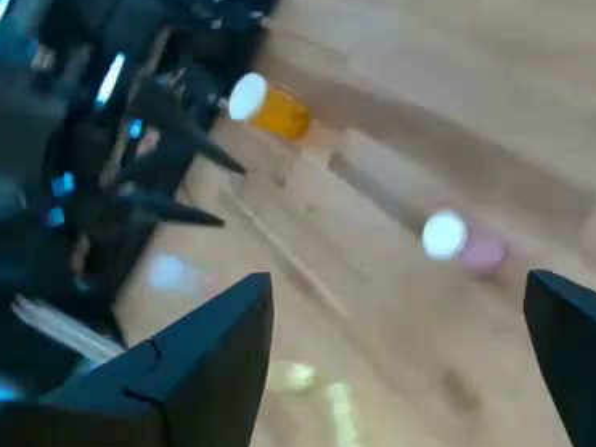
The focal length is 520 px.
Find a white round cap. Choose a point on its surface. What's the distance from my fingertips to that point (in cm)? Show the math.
Where the fingertips would meet: pixel (408, 292), depth ≈ 10.9 cm
White round cap: pixel (445, 233), depth ≈ 30.2 cm
Forward = object depth - fingertip depth = 30.2 - 10.9 = 19.3 cm
Right of the fingertips ≈ 4.0 cm
Down from the fingertips ≈ -0.1 cm
Total distance = √(forward² + right² + down²) = √(19.3² + 4.0² + (-0.1)²) = 19.7 cm
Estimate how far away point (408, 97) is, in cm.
43.5
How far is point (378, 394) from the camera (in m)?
0.374
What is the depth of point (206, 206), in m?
0.593
